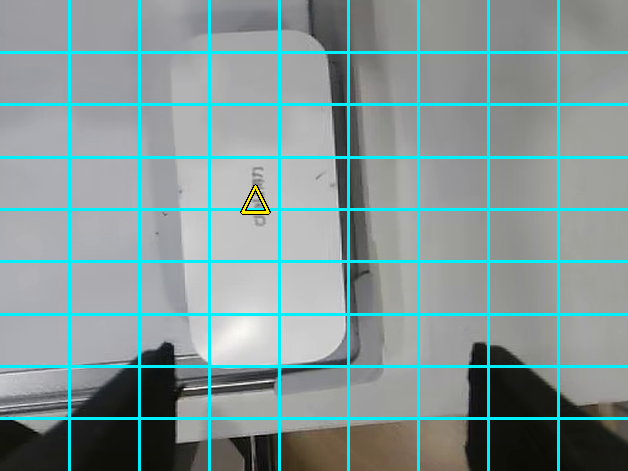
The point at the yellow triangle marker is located 12.4 cm from the end effector's fingertips.
